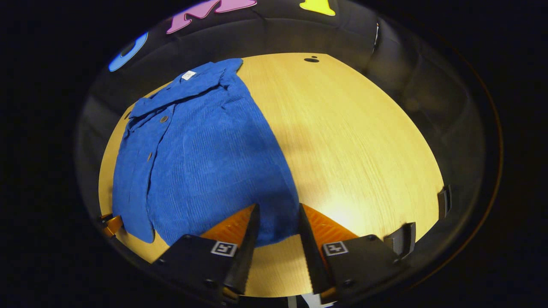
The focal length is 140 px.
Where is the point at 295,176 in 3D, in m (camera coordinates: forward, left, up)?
(0.157, -0.024, -0.026)

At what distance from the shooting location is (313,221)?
103 millimetres

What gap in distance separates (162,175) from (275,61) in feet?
1.562

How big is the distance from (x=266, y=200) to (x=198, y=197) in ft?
0.276

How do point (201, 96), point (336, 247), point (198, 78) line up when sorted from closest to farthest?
1. point (336, 247)
2. point (201, 96)
3. point (198, 78)

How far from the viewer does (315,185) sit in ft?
0.493

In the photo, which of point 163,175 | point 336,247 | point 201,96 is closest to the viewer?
point 336,247

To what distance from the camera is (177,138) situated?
0.613 ft

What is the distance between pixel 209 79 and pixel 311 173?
1.206 feet

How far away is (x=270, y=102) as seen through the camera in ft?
0.741

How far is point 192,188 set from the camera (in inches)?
5.76

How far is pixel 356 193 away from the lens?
0.140 meters

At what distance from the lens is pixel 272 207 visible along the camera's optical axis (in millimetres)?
137

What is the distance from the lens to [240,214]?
0.115 meters

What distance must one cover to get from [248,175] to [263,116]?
0.104 metres

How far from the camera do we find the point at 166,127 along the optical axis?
20.3 cm

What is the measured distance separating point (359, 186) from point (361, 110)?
6.60 inches

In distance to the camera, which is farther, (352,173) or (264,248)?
(352,173)

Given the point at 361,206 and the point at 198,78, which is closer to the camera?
the point at 361,206

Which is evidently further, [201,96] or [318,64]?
[318,64]

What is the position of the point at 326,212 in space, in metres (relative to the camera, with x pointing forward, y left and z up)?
(0.133, -0.057, -0.070)

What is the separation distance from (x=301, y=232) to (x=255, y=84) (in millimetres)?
317

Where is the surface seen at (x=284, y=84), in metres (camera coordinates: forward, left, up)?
(0.257, -0.019, 0.179)
